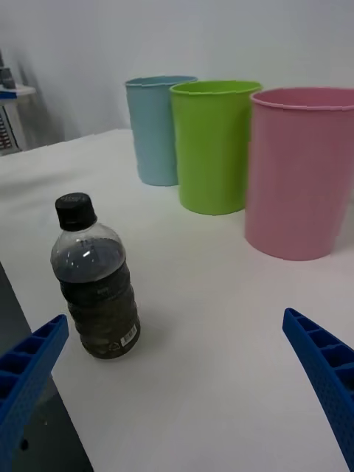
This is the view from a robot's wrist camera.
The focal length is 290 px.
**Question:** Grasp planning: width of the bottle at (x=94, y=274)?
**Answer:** about 6.3 cm

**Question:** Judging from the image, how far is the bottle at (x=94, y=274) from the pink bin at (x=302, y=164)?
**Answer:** about 28.1 cm

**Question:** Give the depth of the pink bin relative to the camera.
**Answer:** about 35.9 cm

